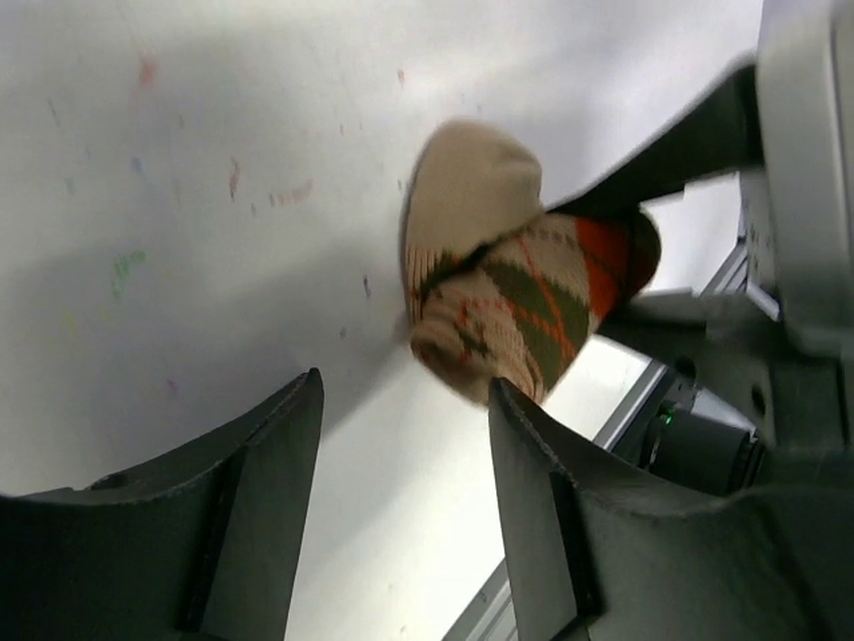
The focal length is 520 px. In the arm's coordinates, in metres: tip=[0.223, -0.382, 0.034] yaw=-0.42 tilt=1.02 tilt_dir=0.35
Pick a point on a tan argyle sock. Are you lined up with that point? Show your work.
Tan argyle sock: at (514, 283)
Going straight down, the gripper lands at: (351, 368)
Error right in the picture ~ 0.031 m
Error up in the picture ~ 0.028 m
Picture right, in the arm's axes = (cos(yaw), sin(yaw)) = (cos(-0.42), sin(-0.42)) = (0.913, -0.408)
Picture up, in the arm's axes = (-sin(yaw), cos(yaw)) = (0.408, 0.913)
Move = error right * picture right + error up * picture up = 0.031 * (0.913, -0.408) + 0.028 * (0.408, 0.913) = (0.040, 0.013) m
Target = tip + move = (0.223, -0.382) + (0.040, 0.013) = (0.263, -0.369) m
Distance to move = sqrt(0.040**2 + 0.013**2) = 0.042 m
Lined up (within 0.02 m)? 0.042 >= 0.02, so no
